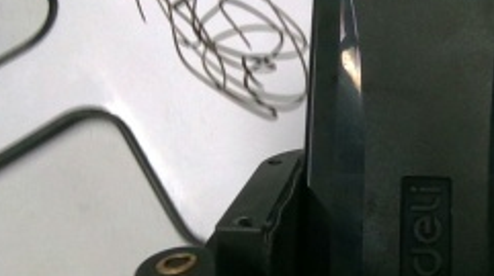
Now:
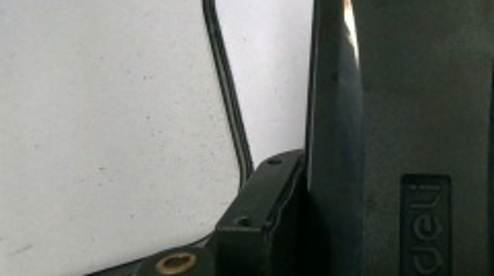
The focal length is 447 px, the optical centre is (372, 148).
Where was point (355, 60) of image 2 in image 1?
moved
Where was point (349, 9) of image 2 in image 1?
moved
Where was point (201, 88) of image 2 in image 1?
out of view
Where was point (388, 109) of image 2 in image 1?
moved
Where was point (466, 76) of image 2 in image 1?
moved
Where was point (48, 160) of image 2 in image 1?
out of view
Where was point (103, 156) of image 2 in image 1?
out of view
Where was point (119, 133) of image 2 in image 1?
out of view
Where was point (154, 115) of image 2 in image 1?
out of view
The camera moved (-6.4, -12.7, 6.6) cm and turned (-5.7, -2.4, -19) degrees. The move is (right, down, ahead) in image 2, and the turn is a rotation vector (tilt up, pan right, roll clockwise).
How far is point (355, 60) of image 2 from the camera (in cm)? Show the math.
Match in image 1: it moved, so can't triangulate
Depth ≈ 8.0 cm
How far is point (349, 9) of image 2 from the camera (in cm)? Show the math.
Match in image 1: it moved, so can't triangulate
Depth ≈ 8.3 cm
